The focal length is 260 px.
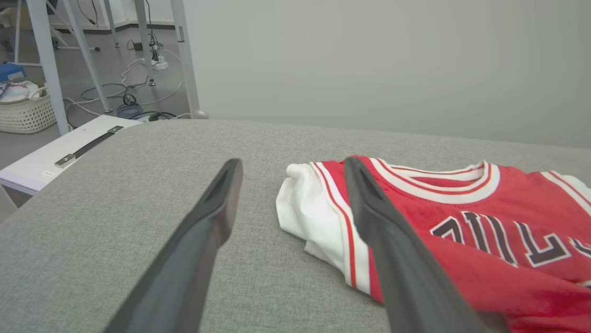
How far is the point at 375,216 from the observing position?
79 millimetres

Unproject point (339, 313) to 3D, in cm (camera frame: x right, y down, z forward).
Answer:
(3.1, 10.4, 19.1)

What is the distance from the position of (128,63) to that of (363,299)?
2.083 m

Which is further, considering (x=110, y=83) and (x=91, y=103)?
(x=110, y=83)

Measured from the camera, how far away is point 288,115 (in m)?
0.666

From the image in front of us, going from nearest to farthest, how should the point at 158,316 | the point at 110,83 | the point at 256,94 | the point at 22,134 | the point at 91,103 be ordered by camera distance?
1. the point at 158,316
2. the point at 256,94
3. the point at 22,134
4. the point at 91,103
5. the point at 110,83

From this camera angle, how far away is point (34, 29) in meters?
0.671

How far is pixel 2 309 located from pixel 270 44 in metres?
0.565

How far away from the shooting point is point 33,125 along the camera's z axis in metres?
0.940

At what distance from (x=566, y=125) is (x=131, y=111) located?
4.991ft

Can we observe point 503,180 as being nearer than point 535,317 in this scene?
No

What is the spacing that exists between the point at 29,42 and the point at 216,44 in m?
2.108

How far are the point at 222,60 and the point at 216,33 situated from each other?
6.1cm

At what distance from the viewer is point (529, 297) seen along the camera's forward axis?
0.543 feet

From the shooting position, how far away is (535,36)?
1.678ft

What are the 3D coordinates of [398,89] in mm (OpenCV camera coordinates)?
(239, -180, 602)

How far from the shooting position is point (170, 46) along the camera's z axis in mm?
2034

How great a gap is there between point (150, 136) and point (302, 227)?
0.289m

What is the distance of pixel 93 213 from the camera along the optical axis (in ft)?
0.823

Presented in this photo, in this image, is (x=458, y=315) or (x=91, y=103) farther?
(x=91, y=103)

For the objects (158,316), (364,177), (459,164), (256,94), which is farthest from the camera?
(256,94)

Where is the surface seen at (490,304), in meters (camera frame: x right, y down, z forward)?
(0.123, 0.087, 0.170)

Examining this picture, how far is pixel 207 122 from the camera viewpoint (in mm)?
428
